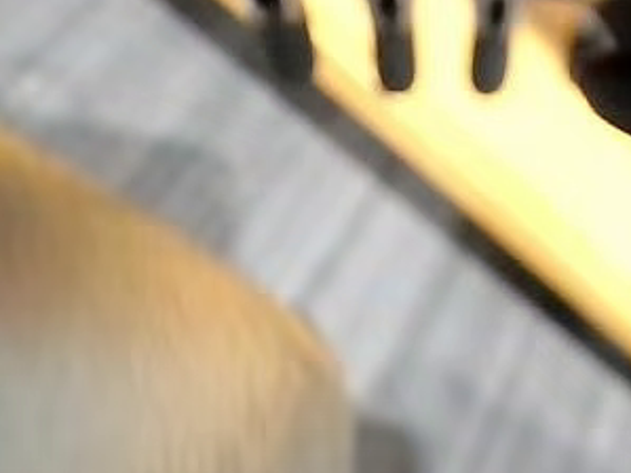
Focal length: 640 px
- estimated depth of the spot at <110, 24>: 24.0 inches.
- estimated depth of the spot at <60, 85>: 23.1 inches.
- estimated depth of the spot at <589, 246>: 19.9 inches.
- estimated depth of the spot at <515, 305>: 28.7 inches.
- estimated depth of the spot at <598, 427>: 29.4 inches.
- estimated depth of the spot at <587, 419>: 29.3 inches.
